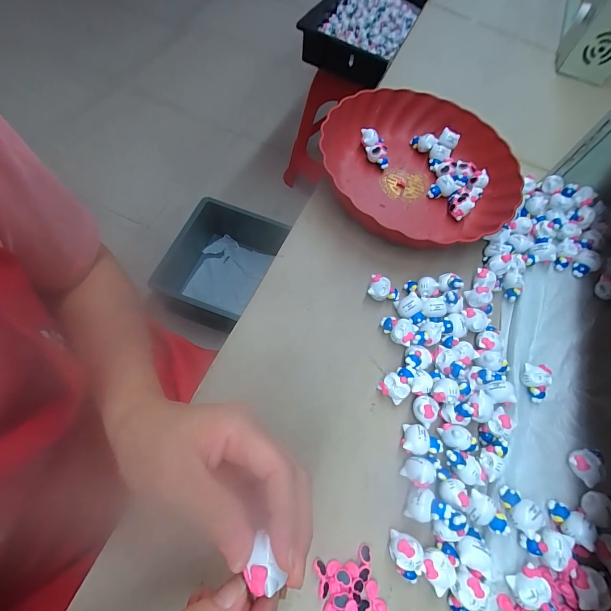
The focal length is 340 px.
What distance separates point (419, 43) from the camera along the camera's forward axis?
0.667 m

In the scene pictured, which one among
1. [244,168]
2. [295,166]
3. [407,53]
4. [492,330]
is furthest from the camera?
[244,168]

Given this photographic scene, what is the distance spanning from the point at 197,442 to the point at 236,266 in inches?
40.87

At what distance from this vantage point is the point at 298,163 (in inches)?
51.65

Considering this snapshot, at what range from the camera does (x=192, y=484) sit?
0.595ft

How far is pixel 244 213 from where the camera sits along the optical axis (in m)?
1.102

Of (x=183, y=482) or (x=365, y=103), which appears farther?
(x=365, y=103)

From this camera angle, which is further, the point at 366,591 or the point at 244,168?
the point at 244,168

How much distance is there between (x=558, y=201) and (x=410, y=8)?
0.859 meters

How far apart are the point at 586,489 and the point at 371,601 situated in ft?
0.660

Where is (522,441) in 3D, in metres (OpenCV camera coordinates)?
(0.195, 0.123, 0.306)

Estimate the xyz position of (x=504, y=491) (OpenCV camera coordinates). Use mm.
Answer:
(165, 155, 283)

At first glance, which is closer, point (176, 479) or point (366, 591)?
point (176, 479)

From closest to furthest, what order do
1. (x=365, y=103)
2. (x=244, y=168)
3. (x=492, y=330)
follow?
(x=492, y=330) < (x=365, y=103) < (x=244, y=168)

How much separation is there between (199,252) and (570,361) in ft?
3.697

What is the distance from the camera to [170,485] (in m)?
0.182

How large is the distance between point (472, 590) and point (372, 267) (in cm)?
28.6

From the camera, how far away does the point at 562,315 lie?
0.366 m

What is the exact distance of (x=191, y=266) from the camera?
1237mm

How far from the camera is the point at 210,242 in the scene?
120.2 cm

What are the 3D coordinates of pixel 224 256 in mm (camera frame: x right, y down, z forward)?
(-281, -171, 1188)

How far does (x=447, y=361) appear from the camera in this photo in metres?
0.320

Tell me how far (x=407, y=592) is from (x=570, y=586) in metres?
0.121
